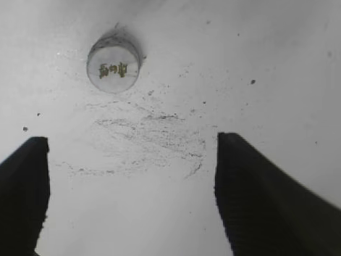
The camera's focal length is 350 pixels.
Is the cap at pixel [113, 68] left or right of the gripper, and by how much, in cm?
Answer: Best guess: 1.0 centimetres to the left.
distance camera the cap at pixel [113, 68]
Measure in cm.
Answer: Its depth is about 19.1 centimetres.
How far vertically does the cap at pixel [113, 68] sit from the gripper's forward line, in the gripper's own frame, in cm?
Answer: Move 0.3 centimetres up.
